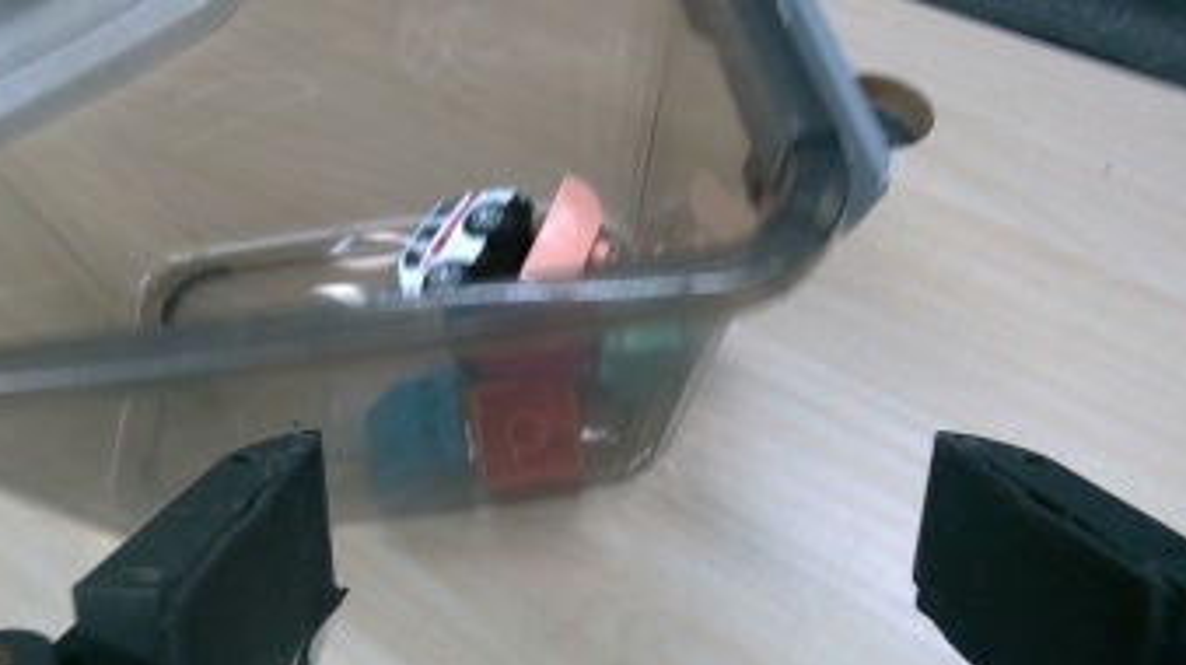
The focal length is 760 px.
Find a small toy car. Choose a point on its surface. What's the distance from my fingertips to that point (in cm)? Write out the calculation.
Where the fingertips would meet: at (618, 464), depth: about 11.2 cm
Small toy car: at (470, 243), depth: about 25.0 cm
Forward = object depth - fingertip depth = 25.0 - 11.2 = 13.8 cm
Right of the fingertips: about -3.8 cm
Down from the fingertips: about -6.4 cm
Straight-line distance = sqrt(forward^2 + right^2 + down^2) = sqrt(13.8^2 + (-3.8)^2 + (-6.4)^2) = 15.7 cm
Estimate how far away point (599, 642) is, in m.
0.235
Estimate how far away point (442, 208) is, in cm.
26.9
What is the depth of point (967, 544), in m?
0.087
